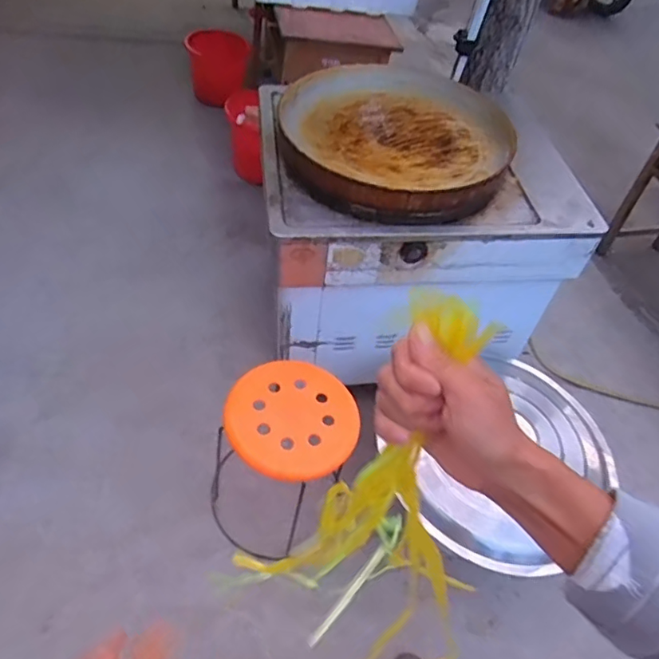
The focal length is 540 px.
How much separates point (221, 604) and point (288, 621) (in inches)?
6.20

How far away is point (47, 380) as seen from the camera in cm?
150.9

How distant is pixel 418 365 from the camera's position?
353 millimetres

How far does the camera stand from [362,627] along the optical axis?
1.251 m

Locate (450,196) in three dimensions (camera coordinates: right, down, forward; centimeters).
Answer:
(25.1, -27.6, 112.8)

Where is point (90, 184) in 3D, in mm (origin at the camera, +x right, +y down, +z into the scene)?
(-1075, -652, 2440)

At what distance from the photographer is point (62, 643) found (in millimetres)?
1176

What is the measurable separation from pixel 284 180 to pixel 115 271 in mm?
789

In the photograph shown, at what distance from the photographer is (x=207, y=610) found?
1.224 metres

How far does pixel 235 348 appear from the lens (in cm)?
178.2

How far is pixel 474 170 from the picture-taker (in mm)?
1241

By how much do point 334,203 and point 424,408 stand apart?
874 millimetres

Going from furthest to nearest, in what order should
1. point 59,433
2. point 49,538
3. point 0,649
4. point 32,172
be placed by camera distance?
1. point 32,172
2. point 59,433
3. point 49,538
4. point 0,649

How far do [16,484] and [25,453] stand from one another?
82 mm

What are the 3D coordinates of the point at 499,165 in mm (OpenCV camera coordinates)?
(388, -375, 1241)

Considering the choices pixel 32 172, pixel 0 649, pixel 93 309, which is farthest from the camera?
pixel 32 172

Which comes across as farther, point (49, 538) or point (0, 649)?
point (49, 538)

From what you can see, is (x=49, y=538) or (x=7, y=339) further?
(x=7, y=339)

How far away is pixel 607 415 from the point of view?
2.013 metres

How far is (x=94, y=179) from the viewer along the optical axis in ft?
8.078

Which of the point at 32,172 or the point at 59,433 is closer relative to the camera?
the point at 59,433

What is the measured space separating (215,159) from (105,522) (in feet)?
5.711

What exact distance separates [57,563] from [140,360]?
1.851 ft
